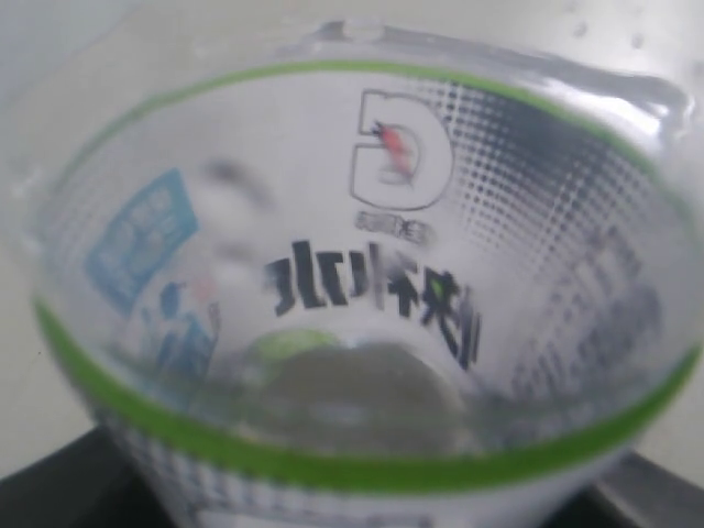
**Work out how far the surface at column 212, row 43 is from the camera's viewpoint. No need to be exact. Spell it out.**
forty-two centimetres

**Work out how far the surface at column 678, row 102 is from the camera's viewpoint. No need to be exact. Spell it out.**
thirty-one centimetres

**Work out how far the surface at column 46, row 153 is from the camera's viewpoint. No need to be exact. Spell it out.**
thirty-three centimetres

